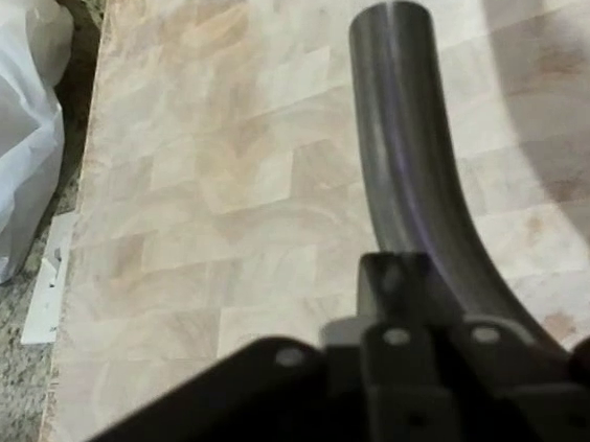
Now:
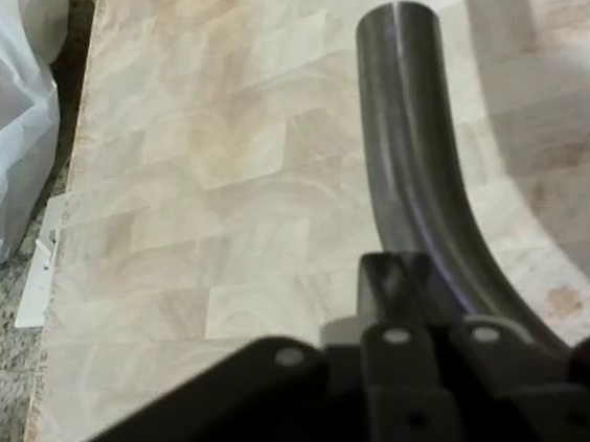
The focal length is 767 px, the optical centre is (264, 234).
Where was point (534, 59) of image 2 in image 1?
[528, 100]
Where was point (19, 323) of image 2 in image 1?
[25, 339]
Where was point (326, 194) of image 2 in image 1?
[333, 222]
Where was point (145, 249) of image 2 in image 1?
[156, 270]
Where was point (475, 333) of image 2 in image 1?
on the gripper
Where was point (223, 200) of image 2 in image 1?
[232, 224]
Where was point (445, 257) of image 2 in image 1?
on the gripper
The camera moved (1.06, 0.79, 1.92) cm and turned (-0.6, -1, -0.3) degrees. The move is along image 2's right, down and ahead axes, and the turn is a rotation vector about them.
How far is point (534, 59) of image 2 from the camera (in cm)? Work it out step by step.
Same point in image 1: (528, 100)
Lens distortion: small
With the camera's turn undone = (528, 100) rotated by (0.6, 1, 0.3) degrees = (544, 92)
Parallax in y = 92 − 59 = 33 px
Pixels from centre = 92 − 234 = -142 px
Depth = (focal length × move down − pixels from centre × move ahead) ÷ parallax = (767 × 0.79 − (-142) × 1.92) ÷ 33 = (605.93 − (-272.64)) ÷ 33 = 878.57 ÷ 33 = 26.6 cm
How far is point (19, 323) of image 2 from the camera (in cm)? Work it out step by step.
Same point in image 1: (25, 339)
Lens distortion: small
With the camera's turn undone = (25, 339) rotated by (0.6, 1, 0.3) degrees = (39, 329)
Parallax in x = 39 − 19 = 20 px
Pixels from centre = 39 − 264 = -225 px
Depth = (focal length × move right − pixels from centre × move ahead) ÷ parallax = (767 × 1.06 − (-225) × 1.92) ÷ 20 = (813.02 − (-432)) ÷ 20 = 1245.02 ÷ 20 = 62.3 cm
